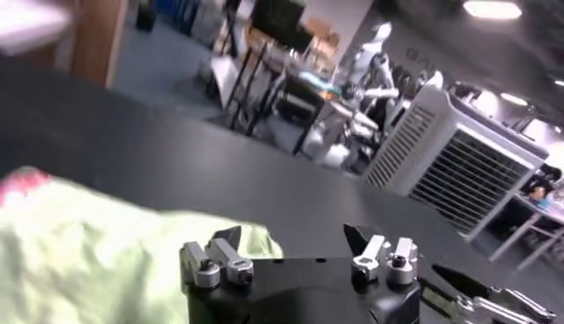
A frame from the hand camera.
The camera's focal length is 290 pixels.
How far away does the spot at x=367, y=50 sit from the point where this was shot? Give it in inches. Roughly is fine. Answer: 109 inches
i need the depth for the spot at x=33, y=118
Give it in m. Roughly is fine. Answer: 0.39 metres
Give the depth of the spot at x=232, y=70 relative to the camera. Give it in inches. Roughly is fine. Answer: 132 inches
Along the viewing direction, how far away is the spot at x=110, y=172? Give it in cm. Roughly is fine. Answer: 37 centimetres
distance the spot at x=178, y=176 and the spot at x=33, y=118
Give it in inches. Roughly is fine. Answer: 8 inches
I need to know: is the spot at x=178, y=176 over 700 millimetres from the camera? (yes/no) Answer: no
